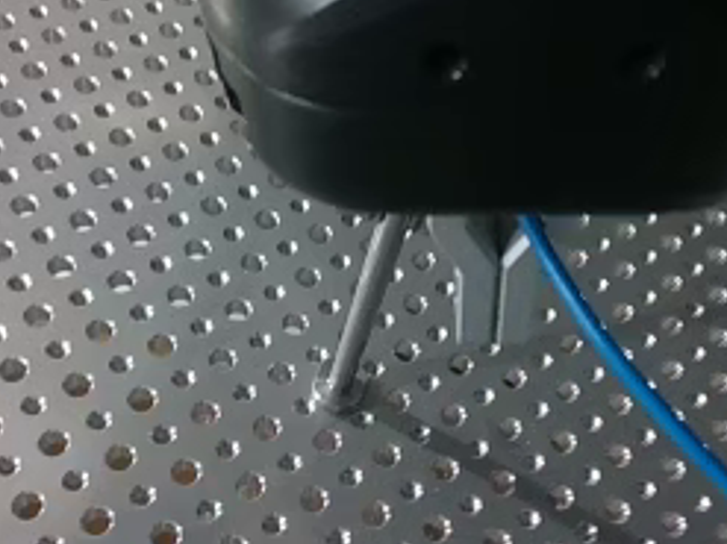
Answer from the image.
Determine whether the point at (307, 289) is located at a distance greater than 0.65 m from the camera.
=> no
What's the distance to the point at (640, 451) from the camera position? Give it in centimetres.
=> 31.0 cm
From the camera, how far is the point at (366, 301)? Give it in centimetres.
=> 24.9 cm
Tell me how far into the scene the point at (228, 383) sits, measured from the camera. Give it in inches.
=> 11.8 in
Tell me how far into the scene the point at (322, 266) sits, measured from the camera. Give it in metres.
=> 0.329 m
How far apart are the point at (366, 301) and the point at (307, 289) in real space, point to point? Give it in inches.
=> 3.0 in
